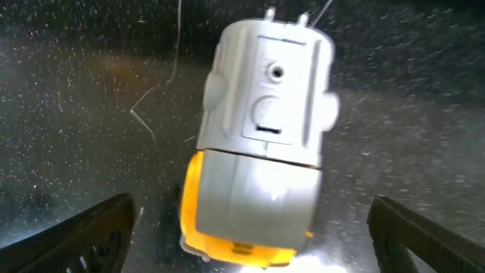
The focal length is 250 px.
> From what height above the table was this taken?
15 cm
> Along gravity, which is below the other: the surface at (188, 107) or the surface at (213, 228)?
the surface at (188, 107)
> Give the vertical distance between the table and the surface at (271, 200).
7 cm
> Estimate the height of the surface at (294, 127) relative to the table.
7 cm
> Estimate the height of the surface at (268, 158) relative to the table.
7 cm
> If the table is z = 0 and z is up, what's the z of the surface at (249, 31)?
7 cm
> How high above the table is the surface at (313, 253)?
0 cm
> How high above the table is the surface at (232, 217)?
7 cm
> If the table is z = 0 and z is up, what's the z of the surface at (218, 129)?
7 cm
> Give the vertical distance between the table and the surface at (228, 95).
7 cm
